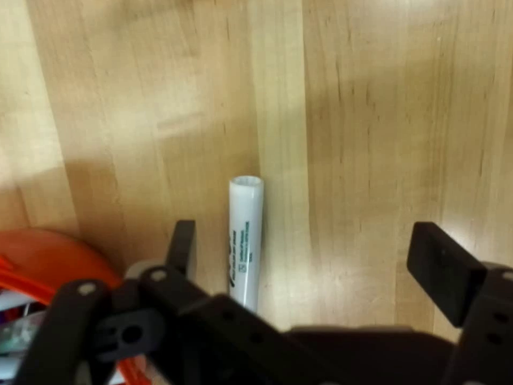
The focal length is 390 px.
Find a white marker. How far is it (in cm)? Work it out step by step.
Location: (246, 186)
Edge pixels: (230, 243), (260, 243)
Size in pixels = 260 - 230 = 30 px
Actual size ≈ 1.7 cm
Depth = focal length · actual size / size in pixels = 390 · 1.7 / 30 = 22.1 cm
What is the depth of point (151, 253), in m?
0.23
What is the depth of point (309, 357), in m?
0.07
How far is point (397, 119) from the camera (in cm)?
21.2
